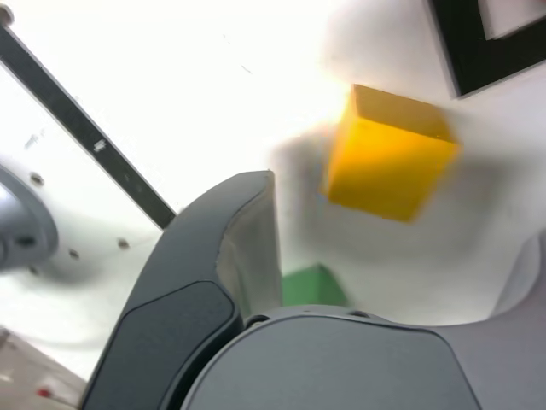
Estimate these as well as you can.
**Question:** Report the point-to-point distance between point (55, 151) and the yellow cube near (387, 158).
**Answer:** 19.4 centimetres

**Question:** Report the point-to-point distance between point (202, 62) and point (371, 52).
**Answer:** 7.7 centimetres

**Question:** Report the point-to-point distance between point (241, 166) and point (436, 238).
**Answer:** 12.1 centimetres

